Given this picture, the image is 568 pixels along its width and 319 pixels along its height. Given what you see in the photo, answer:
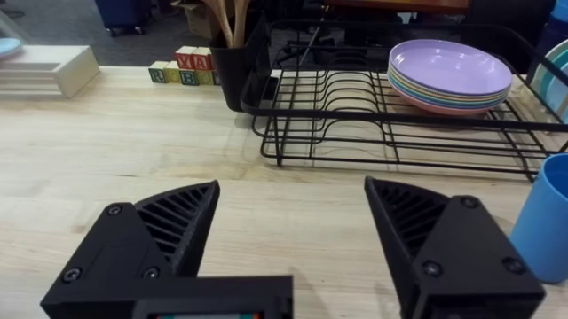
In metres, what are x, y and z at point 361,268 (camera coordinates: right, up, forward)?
(0.071, -0.110, 0.312)

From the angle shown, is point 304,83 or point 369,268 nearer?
point 369,268

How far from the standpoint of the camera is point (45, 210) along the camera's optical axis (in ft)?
1.225

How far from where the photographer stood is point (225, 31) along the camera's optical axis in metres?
0.458

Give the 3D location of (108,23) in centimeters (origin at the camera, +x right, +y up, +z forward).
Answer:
(-178.7, 131.6, 323.2)

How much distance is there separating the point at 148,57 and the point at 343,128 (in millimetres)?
2843

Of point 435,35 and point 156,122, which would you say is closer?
point 156,122

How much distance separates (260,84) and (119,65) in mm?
2753

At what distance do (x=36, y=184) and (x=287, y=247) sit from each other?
328mm

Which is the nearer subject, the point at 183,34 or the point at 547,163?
the point at 547,163

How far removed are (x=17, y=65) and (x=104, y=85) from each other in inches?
5.46

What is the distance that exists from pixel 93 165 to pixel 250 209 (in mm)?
230

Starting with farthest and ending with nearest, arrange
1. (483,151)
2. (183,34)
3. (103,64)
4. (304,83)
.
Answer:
(183,34), (103,64), (304,83), (483,151)

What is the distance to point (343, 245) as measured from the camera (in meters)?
0.332

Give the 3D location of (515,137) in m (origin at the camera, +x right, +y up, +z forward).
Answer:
(0.324, 0.025, 0.462)

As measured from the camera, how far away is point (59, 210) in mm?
373

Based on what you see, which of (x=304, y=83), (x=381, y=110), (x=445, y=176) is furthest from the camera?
(x=304, y=83)

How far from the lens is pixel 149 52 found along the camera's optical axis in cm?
293.7

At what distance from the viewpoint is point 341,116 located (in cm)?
35.1

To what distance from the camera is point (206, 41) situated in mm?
3110

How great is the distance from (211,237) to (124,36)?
3.542 m

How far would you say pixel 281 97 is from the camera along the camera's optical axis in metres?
0.562

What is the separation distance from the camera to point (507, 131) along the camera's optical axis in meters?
0.473
